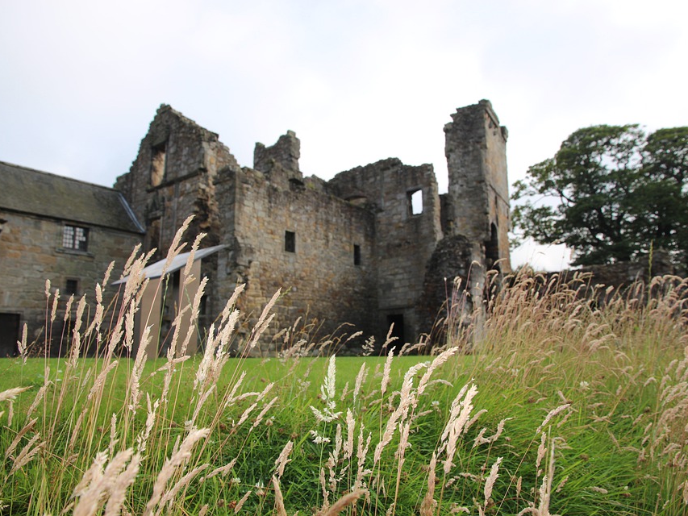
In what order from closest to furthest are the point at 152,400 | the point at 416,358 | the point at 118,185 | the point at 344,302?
1. the point at 152,400
2. the point at 416,358
3. the point at 344,302
4. the point at 118,185

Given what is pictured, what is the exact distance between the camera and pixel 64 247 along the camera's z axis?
18.1 meters

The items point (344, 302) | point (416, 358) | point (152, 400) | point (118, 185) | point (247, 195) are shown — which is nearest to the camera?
point (152, 400)

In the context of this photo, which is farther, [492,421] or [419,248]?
[419,248]

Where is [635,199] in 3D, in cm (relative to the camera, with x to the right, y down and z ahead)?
(1449, -290, 2514)

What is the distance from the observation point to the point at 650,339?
5065 millimetres

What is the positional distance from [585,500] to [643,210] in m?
26.0

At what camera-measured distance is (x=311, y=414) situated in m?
3.56

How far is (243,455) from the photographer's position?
2.99 m

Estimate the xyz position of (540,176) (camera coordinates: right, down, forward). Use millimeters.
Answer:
(11639, -4842, 30020)

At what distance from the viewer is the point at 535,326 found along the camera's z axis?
5.08 m

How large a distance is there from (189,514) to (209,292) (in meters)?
13.3

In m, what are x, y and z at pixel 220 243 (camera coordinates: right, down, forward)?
(-3.73, -0.43, 15.45)

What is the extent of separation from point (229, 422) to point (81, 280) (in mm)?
17210

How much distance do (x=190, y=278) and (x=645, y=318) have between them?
18.0 feet

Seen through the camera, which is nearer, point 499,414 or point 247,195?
point 499,414

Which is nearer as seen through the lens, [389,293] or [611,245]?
[389,293]

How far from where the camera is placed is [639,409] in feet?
13.7

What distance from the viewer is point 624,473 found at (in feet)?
11.0

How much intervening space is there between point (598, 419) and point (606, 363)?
54.7 inches

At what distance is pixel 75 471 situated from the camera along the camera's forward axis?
96.0 inches

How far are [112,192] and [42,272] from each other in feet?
18.4

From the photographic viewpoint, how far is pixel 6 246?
1660 centimetres
